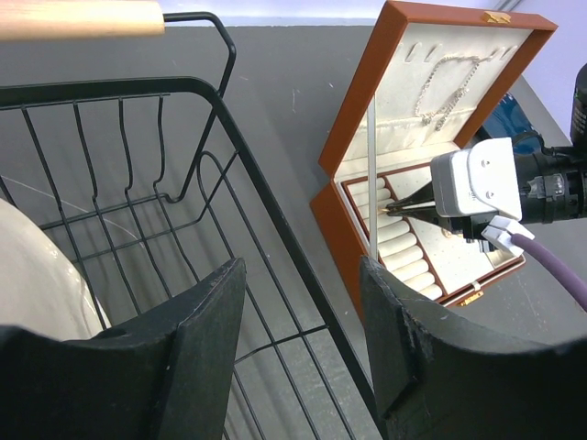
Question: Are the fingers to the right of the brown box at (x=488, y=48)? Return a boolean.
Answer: false

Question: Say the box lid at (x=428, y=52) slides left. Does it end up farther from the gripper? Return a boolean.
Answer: false

